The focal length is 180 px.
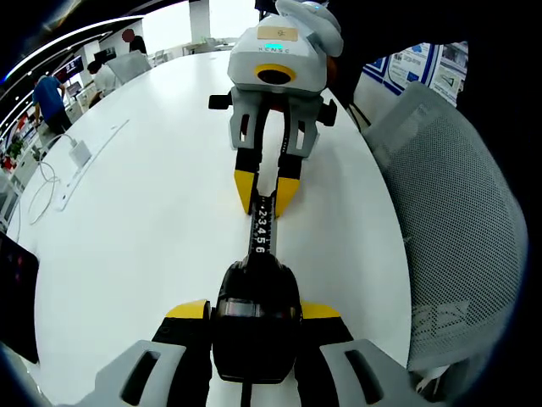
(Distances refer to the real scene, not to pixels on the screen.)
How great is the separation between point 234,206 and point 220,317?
0.472 ft

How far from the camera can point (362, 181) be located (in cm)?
24.1

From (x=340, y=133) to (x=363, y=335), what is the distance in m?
0.34

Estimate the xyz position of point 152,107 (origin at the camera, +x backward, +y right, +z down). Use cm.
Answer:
(-37.4, -30.7, -30.4)

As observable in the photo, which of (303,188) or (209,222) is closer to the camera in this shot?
(209,222)

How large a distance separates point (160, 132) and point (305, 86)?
302 millimetres

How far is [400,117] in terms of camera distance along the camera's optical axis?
235mm

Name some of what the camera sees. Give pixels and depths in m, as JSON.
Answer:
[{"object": "tape measure", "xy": [257, 318], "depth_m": 0.071}]

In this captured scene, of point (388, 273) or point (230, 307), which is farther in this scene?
point (388, 273)

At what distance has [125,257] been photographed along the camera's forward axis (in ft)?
0.53

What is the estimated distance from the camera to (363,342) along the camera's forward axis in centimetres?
5.1

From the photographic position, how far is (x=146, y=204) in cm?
20.2

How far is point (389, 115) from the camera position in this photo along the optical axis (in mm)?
252

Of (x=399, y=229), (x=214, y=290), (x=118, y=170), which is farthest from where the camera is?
(x=118, y=170)

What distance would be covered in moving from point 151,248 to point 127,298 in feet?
0.21

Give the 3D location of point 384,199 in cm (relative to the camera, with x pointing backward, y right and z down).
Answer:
(-22.6, 18.7, -2.3)

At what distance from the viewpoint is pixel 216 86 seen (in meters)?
0.43

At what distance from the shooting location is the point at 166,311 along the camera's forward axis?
0.457 feet
